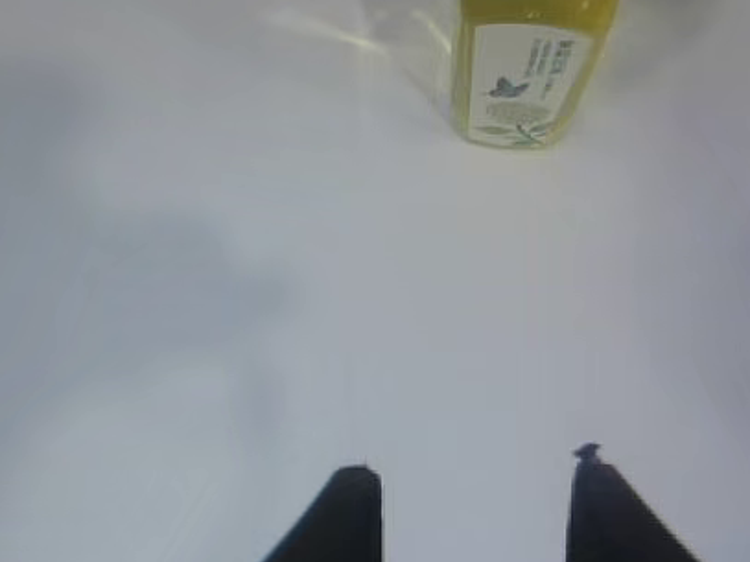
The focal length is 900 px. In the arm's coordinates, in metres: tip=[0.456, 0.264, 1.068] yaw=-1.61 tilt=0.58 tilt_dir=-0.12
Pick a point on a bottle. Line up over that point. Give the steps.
Bottle: at (540, 19)
Where the gripper would land: (429, 496)
Error right in the picture ≈ 0.035 m
Error up in the picture ≈ 0.169 m
Picture right, in the arm's axes = (cos(yaw), sin(yaw)) = (cos(-1.61), sin(-1.61)) = (-0.039, -0.999)
Picture up, in the arm's axes = (-sin(yaw), cos(yaw)) = (0.999, -0.039)
Move = error right × picture right + error up × picture up = 0.035 × (-0.039, -0.999) + 0.169 × (0.999, -0.039) = (0.167, -0.042) m
Target = tip + move = (0.456, 0.264) + (0.167, -0.042) = (0.623, 0.222) m
Distance to move = √(0.167² + (-0.042)²) = 0.172 m
Lined up already (within 0.02 m)? 0.172 ≥ 0.02, so no
